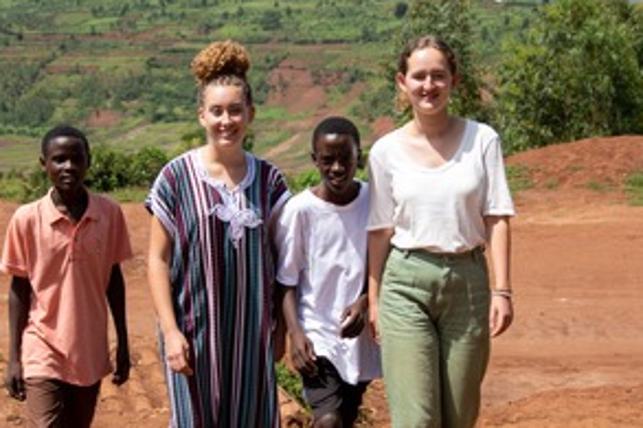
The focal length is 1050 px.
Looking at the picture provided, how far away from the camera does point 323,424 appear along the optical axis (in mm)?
3727

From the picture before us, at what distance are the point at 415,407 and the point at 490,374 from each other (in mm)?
4293

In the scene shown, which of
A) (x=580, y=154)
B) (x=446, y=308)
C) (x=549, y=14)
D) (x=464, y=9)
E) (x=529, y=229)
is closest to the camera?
(x=446, y=308)

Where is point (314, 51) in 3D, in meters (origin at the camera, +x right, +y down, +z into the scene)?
(-0.51, -11.56, 76.37)

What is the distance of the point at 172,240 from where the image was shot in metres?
3.75

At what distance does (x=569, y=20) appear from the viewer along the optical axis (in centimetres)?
2367

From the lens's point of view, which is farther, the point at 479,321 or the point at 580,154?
the point at 580,154

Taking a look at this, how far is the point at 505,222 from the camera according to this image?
147 inches

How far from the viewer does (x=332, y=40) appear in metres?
81.0

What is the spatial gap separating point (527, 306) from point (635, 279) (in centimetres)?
173

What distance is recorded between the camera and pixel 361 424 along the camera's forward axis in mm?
6259

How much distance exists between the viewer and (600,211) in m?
15.6

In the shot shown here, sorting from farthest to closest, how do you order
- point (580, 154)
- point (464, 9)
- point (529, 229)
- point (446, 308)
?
point (464, 9), point (580, 154), point (529, 229), point (446, 308)

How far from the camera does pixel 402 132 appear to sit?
3.79 meters

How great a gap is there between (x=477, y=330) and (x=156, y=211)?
1202 millimetres

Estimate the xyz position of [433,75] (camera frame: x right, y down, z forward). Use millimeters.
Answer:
(378, -466, 3626)

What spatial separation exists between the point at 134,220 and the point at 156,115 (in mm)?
47035

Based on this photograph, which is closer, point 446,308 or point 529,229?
point 446,308

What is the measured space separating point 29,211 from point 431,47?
5.22 ft

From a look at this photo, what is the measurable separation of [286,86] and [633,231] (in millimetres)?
55846

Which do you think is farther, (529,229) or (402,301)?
(529,229)

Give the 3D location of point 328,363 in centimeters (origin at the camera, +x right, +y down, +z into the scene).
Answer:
(2, 53, 375)

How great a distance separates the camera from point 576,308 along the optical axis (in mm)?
9803
